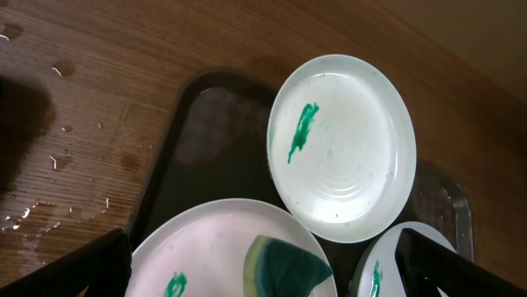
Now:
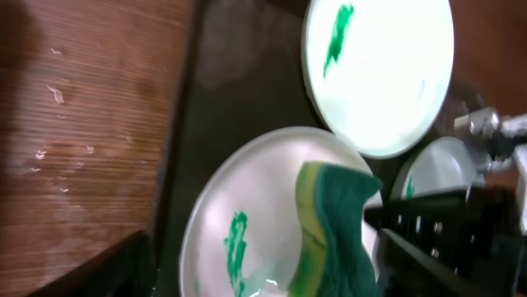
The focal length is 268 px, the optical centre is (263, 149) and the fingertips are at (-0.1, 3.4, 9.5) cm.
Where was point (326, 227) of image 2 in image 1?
out of view
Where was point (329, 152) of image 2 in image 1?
[283, 230]
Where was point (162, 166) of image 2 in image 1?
[129, 228]
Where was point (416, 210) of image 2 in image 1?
out of view
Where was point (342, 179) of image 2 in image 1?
[288, 257]
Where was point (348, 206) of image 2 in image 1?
[290, 288]
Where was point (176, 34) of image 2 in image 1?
[165, 119]
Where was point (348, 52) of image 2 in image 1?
[313, 143]
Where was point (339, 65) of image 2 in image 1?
[304, 153]
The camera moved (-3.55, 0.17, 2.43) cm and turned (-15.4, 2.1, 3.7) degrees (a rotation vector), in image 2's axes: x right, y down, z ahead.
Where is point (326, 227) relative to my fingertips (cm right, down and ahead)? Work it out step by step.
In image 1: out of view, so can't triangulate
Depth ~ 20.0 cm
Right of the camera = (x - centre x) * depth / focal length = (326 - 263) * 20.0 / 268 = 4.7 cm
Down from the camera = (y - centre y) * depth / focal length = (227 - 149) * 20.0 / 268 = 5.8 cm
Offset = (right, down, depth) - fingertips = (4.7, 5.8, 20.0) - (-0.1, 3.4, 9.5) = (4.8, 2.4, 10.5) cm
Is that point where the fingertips would close? no
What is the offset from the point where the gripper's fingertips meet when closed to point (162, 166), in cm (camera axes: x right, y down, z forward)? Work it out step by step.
In image 1: (129, 228)
Lens distortion: small
Without the rotation = (129, 228) rotated by (15.4, -2.1, -3.7) degrees = (126, 163)
Disparity in x = 126 - 162 = -36 px
Pixels from centre = 126 - 263 = -137 px
Depth = (focal length * move right - pixels from centre * move ahead) / disparity = (268 * (-3.55) - (-137) * 2.43) / (-36) = (-951.4 - (-332.91)) / (-36) = -618.49 / (-36) = 17.2 cm
Right of the camera = (x - centre x) * depth / focal length = (162 - 263) * 17.2 / 268 = -6.5 cm
Down from the camera = (y - centre y) * depth / focal length = (166 - 149) * 17.2 / 268 = 1.1 cm
Offset = (right, down, depth) - fingertips = (-6.5, 1.1, 17.2) - (-0.1, 3.4, 9.5) = (-6.4, -2.3, 7.7) cm
Is that point where the fingertips would close? no
